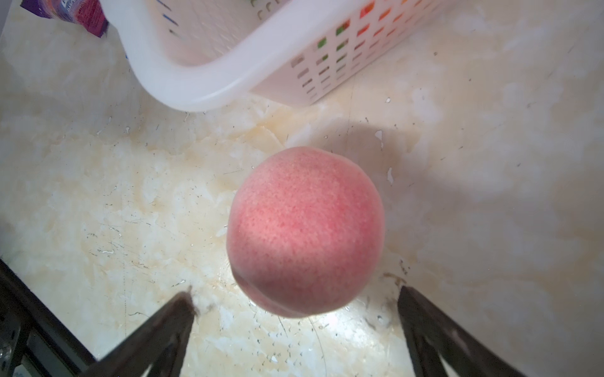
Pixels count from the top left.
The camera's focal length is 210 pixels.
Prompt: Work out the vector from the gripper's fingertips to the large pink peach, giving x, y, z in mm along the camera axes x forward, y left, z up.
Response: [-15, -3, 33]

